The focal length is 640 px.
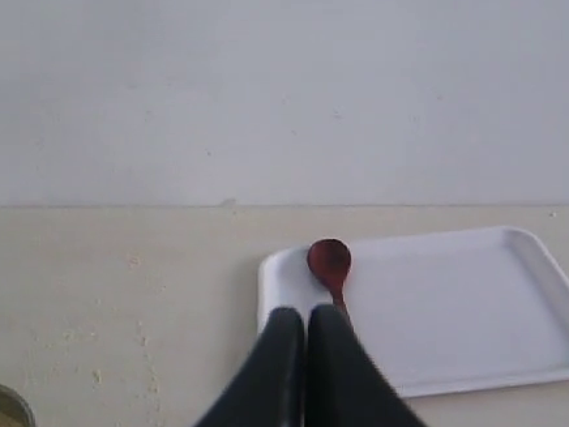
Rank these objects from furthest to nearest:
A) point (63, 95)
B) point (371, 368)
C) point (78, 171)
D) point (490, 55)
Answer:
point (78, 171), point (63, 95), point (490, 55), point (371, 368)

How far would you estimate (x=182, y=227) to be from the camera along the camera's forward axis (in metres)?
0.704

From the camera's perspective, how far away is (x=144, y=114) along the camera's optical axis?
68.9cm

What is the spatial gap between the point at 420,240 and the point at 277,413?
0.552 meters

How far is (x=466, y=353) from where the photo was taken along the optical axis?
0.496m

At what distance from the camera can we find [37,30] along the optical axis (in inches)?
25.81

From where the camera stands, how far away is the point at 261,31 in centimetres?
61.3

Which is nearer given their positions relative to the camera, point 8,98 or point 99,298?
point 99,298

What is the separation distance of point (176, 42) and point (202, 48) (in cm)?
2.7

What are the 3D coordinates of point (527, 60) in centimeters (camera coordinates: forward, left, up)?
(58.3, -22.5, 14.1)

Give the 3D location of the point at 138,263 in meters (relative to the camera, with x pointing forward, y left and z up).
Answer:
(0.655, 0.145, -0.049)

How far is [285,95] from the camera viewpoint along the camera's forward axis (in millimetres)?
647

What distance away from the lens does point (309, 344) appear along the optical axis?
3.97 inches

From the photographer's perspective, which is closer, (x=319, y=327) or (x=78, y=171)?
(x=319, y=327)

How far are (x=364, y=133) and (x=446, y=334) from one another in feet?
0.761

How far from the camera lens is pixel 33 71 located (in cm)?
68.2

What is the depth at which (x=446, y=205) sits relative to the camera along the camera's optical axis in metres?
0.682

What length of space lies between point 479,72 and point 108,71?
14.64 inches

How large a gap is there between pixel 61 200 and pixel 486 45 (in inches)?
19.94

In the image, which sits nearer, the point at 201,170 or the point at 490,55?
the point at 490,55

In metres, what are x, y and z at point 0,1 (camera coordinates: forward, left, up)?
(0.645, 0.281, 0.210)

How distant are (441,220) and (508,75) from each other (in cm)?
15.9

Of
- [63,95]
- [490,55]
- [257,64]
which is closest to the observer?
[490,55]
